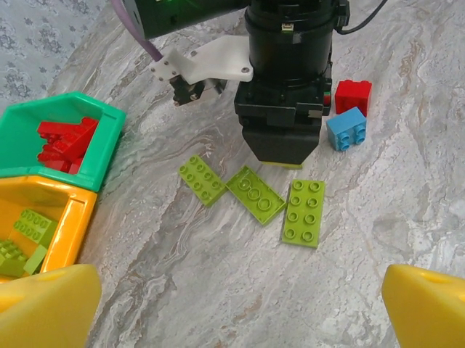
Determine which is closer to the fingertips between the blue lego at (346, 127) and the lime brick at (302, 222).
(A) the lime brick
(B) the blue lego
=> (A)
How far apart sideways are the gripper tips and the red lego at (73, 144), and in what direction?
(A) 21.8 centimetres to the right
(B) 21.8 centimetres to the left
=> (B)
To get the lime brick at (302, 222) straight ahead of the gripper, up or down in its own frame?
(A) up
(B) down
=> (B)
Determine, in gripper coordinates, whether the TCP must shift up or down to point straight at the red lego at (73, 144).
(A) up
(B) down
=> (B)
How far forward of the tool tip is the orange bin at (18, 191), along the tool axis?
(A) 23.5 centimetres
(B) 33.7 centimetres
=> (A)
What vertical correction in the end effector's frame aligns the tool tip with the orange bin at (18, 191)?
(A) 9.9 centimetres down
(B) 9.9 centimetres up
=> (A)
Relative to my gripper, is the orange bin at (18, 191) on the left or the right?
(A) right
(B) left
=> (B)
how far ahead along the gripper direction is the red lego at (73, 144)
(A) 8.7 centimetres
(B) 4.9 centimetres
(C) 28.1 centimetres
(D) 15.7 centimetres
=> (C)
